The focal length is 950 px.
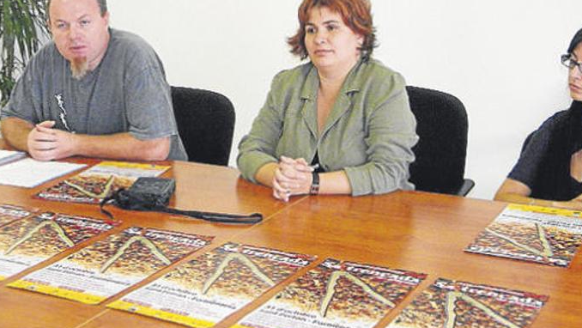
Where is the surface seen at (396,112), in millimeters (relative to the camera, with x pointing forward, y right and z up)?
(2740, 303, 147)

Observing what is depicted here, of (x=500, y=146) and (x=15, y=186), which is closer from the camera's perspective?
(x=15, y=186)

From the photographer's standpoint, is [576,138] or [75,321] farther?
[576,138]

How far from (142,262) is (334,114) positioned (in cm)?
94

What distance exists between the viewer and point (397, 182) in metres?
2.62

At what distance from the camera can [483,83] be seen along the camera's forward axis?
14.2ft

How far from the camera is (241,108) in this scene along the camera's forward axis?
491 cm

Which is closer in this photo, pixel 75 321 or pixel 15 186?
pixel 75 321

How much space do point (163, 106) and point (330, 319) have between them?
1566 mm

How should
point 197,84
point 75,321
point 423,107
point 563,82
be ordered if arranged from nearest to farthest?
point 75,321 → point 423,107 → point 563,82 → point 197,84

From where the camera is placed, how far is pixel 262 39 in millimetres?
4776

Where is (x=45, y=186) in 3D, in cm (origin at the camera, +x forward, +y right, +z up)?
(268, -69, -6)

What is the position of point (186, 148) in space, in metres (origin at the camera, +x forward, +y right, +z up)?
(3.34, -0.36, 0.05)

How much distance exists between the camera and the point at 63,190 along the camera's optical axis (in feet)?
8.65

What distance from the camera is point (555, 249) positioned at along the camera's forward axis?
2109 millimetres

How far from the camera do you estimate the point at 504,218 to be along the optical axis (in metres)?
2.37

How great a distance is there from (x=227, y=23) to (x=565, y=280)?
319cm

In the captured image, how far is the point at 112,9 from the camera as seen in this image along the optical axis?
5.12 meters

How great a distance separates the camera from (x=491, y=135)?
171 inches

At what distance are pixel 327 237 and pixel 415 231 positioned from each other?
0.22 m

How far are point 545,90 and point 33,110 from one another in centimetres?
219

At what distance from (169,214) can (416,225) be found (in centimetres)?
62

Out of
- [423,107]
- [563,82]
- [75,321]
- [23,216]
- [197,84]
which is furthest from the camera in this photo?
[197,84]
